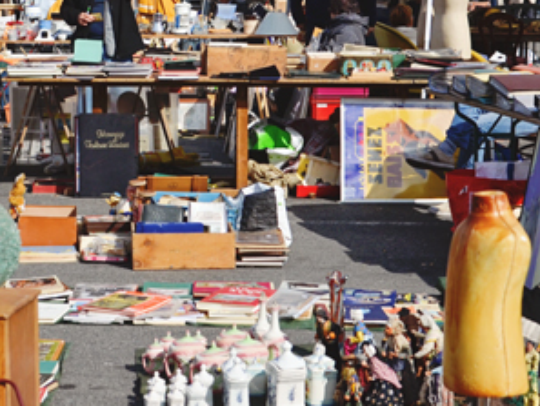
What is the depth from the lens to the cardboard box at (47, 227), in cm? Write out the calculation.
Opposite edges: (17, 225), (77, 225)
Real size across the line of sight ≈ 37.5 cm
Apparent size = 77 - 17 = 60 px
Focal length ≈ 1310 px
Depth = focal length × real size / apparent size = 1310 × 37.5 / 60 = 818.8 cm
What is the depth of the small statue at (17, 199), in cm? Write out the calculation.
Opposite edges: (19, 173), (15, 220)
Real size across the line of sight ≈ 31.4 cm
Apparent size = √((19 - 15)² + (220 - 173)²) = 47 px
Depth = focal length × real size / apparent size = 1310 × 31.4 / 47 = 875.2 cm
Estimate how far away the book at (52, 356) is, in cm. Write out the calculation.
Opposite edges: (51, 339), (51, 374)
Real size across the line of sight ≈ 15.2 cm
Apparent size = 374 - 339 = 35 px
Depth = focal length × real size / apparent size = 1310 × 15.2 / 35 = 568.9 cm
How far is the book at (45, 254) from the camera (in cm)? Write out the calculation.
Opposite edges: (20, 254), (78, 253)
Real size across the line of sight ≈ 35.7 cm
Apparent size = √((78 - 20)² + (254 - 253)²) = 58 px
Depth = focal length × real size / apparent size = 1310 × 35.7 / 58 = 806.3 cm
